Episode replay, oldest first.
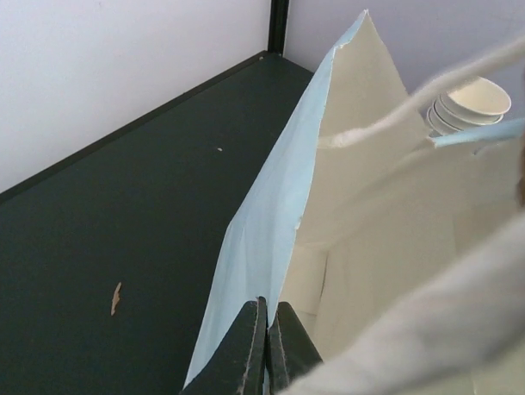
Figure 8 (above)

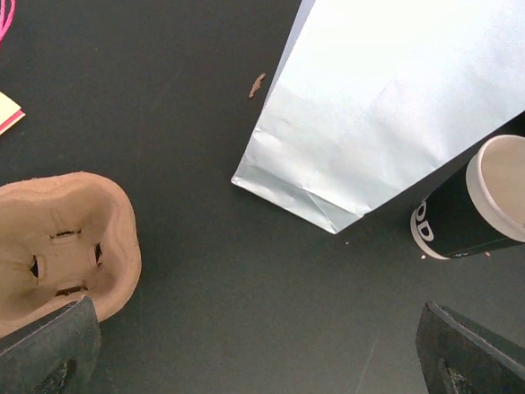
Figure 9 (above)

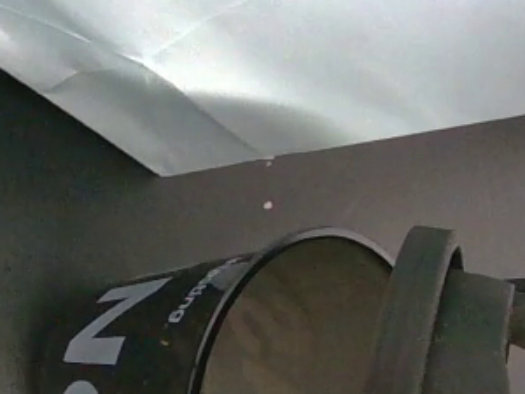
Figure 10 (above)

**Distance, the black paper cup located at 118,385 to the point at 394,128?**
9.5 centimeters

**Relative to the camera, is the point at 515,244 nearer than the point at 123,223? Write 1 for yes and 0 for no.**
0

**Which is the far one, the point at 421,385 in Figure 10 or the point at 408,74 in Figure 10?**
the point at 408,74 in Figure 10

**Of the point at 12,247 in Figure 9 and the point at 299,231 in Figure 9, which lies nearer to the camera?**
the point at 12,247 in Figure 9

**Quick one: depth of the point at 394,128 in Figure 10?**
18.2 centimeters

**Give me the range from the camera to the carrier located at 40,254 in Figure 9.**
25.6 centimeters

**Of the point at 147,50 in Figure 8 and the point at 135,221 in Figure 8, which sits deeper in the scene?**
the point at 147,50 in Figure 8

